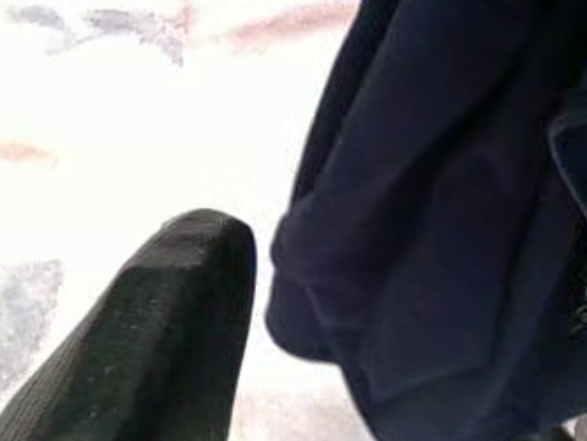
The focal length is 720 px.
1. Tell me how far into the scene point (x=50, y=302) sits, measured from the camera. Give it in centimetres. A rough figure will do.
82
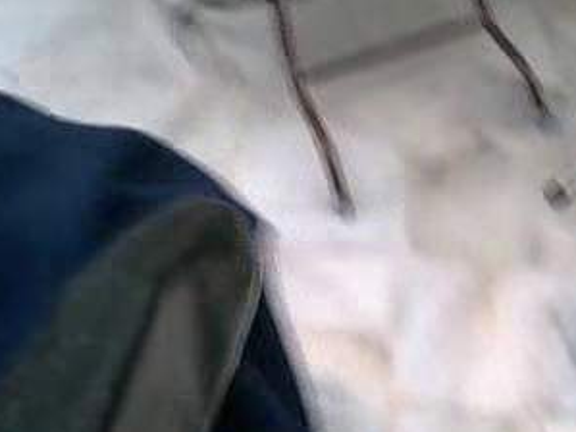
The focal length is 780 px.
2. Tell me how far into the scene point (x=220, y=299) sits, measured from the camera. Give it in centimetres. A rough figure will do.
9
